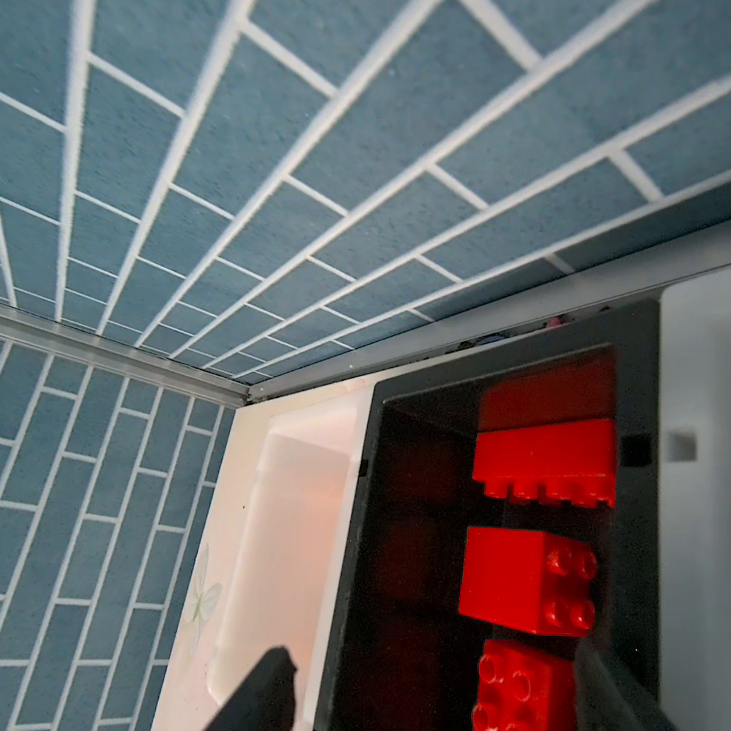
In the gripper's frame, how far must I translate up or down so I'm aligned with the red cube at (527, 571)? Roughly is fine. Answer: 44mm down
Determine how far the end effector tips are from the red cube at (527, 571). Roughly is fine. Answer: 87mm
